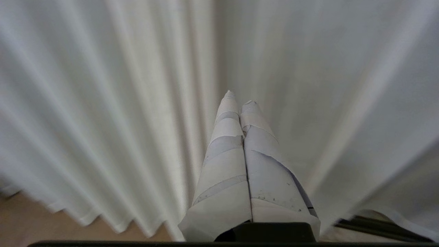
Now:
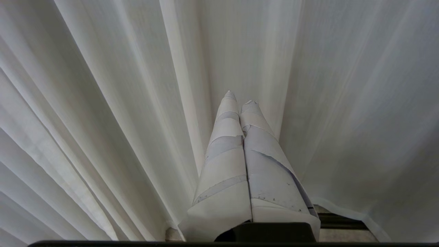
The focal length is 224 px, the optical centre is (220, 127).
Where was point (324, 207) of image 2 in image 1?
[388, 214]
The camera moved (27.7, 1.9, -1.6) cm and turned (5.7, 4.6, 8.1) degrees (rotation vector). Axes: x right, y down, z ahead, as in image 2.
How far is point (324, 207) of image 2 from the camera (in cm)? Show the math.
Match in image 1: (388, 214)
Lens distortion: small
Without the rotation = (388, 214) rotated by (-5.7, -4.6, -8.1) degrees = (379, 211)
Parallax in x = 379 - 324 = 55 px
Pixels from centre = 379 - 220 = 159 px
Depth = (focal length * move right - pixels from centre * move ahead) / parallax = (224 * 27.7 - 159 * (-1.6)) / 55 = (6204.8 - (-254.4)) / 55 = 6459.2 / 55 = 117.4 cm
